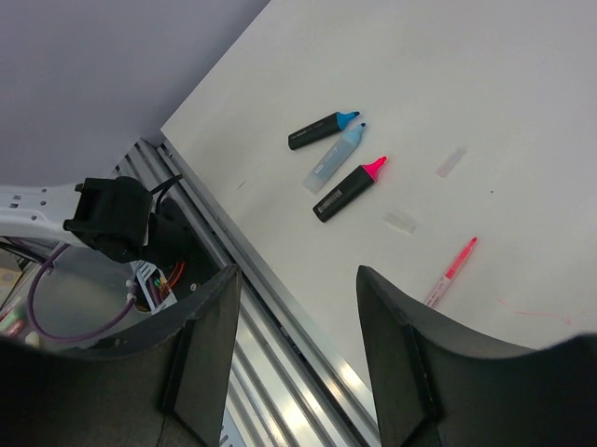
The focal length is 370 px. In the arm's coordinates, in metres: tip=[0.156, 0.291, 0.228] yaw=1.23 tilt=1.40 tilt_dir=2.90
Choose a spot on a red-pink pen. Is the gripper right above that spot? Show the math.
Red-pink pen: pixel (444, 283)
Going straight down, the gripper lands at: (427, 353)
Error right in the image ≈ 0.025 m
Error up in the image ≈ 0.057 m
Image right, in the arm's axes = (cos(yaw), sin(yaw)) = (cos(1.23), sin(1.23)) = (0.334, 0.942)
Image up, in the arm's axes = (-sin(yaw), cos(yaw)) = (-0.942, 0.334)
Move = error right × image right + error up × image up = 0.025 × (0.334, 0.942) + 0.057 × (-0.942, 0.334) = (-0.045, 0.043) m
Goal = tip + move = (0.156, 0.291) + (-0.045, 0.043) = (0.111, 0.334) m
Distance to move = √((-0.045)² + 0.043²) = 0.062 m
Lined up (within 0.02 m)? 0.062 ≥ 0.02, so no
